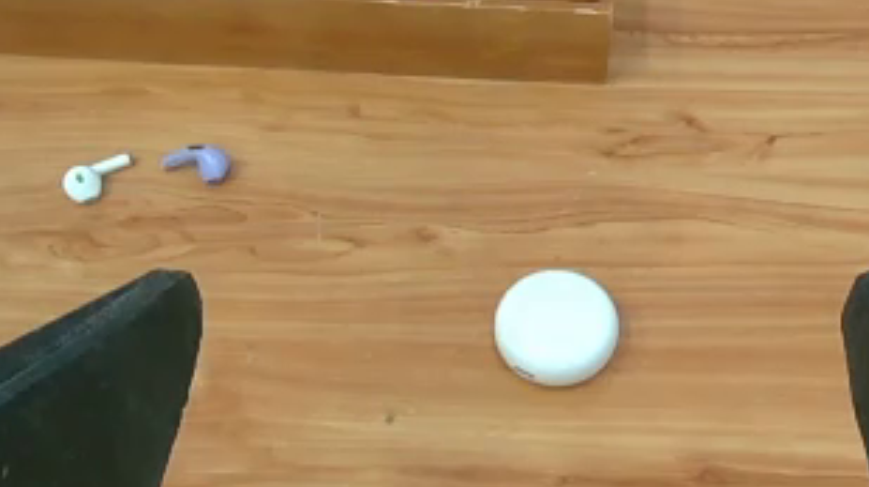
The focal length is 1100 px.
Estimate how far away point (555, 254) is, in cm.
47.6
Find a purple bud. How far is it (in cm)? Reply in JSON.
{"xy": [198, 161], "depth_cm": 49.5}
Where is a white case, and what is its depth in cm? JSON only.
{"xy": [558, 327], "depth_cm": 43.0}
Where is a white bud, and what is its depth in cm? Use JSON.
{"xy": [91, 178], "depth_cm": 48.4}
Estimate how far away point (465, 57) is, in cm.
53.5
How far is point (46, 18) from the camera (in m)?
0.524
